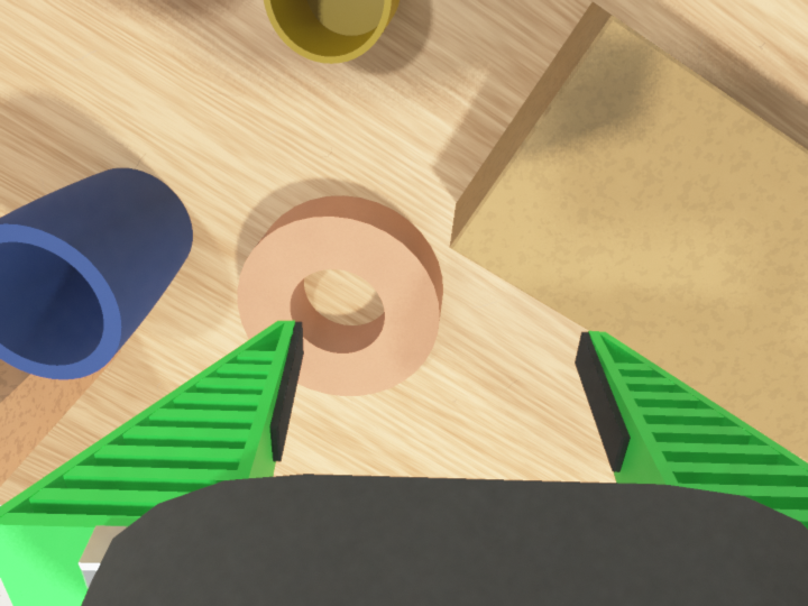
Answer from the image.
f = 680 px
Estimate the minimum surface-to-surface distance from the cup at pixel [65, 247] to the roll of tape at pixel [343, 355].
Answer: 2.1 cm
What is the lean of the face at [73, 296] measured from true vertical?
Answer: 4°
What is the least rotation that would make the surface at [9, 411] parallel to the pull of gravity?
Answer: 0°
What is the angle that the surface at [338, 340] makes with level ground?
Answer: 90°
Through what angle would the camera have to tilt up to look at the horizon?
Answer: 61°
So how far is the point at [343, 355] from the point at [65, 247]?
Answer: 9.3 cm
